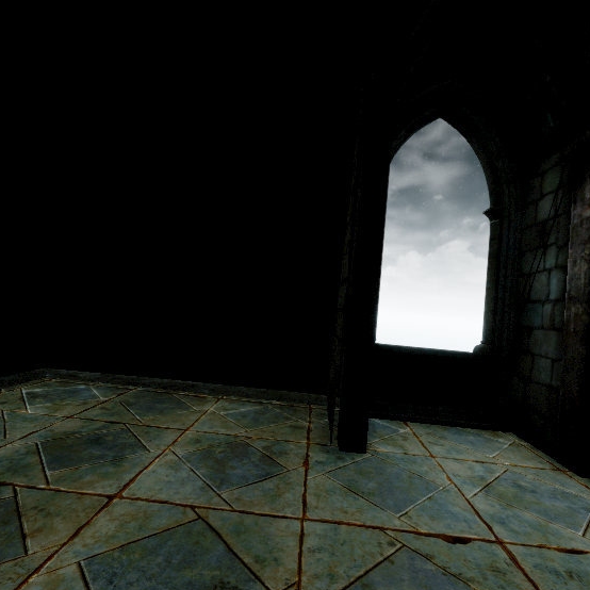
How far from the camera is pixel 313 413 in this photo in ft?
14.0

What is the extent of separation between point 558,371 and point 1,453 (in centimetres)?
508

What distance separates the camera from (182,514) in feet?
6.81

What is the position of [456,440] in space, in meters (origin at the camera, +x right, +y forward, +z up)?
(1.80, 3.74, -1.64)

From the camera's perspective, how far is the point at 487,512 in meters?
2.35

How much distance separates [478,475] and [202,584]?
244 cm

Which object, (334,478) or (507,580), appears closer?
(507,580)

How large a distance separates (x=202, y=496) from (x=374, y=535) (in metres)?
1.12

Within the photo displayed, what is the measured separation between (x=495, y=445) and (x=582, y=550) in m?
1.72

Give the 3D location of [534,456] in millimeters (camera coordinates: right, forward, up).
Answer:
(2486, 3462, -1689)

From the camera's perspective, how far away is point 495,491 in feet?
8.73

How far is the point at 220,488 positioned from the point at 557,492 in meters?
2.70

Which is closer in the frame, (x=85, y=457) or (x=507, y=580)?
(x=507, y=580)

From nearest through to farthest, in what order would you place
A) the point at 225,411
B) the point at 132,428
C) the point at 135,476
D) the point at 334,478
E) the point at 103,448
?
the point at 135,476
the point at 334,478
the point at 103,448
the point at 132,428
the point at 225,411

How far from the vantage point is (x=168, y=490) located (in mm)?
2326

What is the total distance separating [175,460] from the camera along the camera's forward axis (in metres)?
2.76

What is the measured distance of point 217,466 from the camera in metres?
2.71

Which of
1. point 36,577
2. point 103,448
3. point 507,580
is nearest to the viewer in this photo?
point 36,577

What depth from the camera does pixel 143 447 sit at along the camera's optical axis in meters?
2.94

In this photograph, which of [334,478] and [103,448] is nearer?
[334,478]

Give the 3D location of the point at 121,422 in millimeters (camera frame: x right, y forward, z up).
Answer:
(-1738, 3478, -1299)

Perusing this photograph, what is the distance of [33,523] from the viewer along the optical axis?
6.25 feet

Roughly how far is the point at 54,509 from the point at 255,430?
5.95 feet
